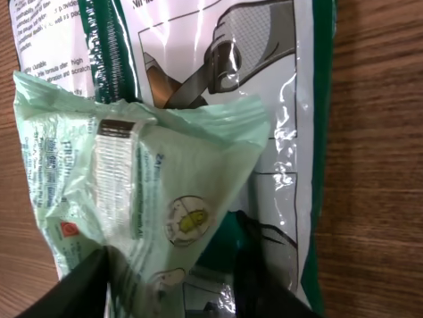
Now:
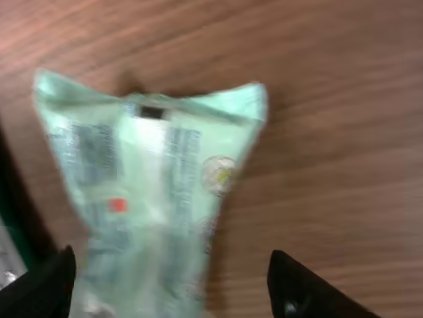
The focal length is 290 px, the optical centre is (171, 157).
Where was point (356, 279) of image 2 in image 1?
out of view
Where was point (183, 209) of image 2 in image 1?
moved
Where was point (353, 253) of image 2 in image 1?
out of view
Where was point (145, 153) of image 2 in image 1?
moved
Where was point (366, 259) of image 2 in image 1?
out of view
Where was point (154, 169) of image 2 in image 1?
moved
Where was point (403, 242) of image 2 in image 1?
out of view
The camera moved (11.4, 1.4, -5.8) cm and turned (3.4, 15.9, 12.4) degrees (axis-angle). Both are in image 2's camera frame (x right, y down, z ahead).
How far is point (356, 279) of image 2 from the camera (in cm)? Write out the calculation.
Match in image 1: out of view, so can't triangulate
Depth ≈ 12.3 cm
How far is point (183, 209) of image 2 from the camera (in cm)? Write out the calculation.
Match in image 1: it moved, so can't triangulate
Depth ≈ 9.8 cm
